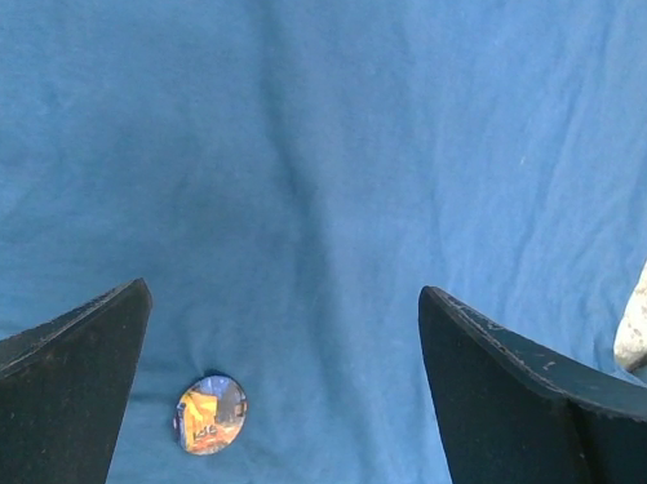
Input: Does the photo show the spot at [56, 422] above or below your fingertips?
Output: Below.
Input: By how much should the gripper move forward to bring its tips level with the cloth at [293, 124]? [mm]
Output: About 130 mm.
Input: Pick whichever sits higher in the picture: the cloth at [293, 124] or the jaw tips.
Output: The cloth at [293, 124].
